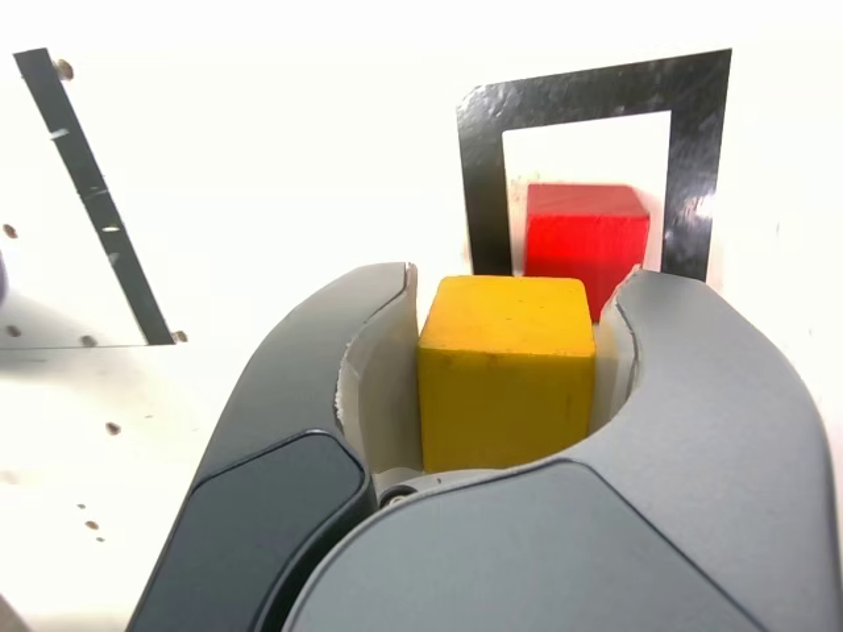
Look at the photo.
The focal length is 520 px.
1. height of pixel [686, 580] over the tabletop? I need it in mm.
178 millimeters
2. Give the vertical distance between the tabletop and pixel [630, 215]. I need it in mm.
39 millimeters
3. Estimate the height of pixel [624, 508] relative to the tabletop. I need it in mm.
171 millimeters
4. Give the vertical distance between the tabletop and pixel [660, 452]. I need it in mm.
162 millimeters
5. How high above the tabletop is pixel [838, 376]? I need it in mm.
0 millimeters
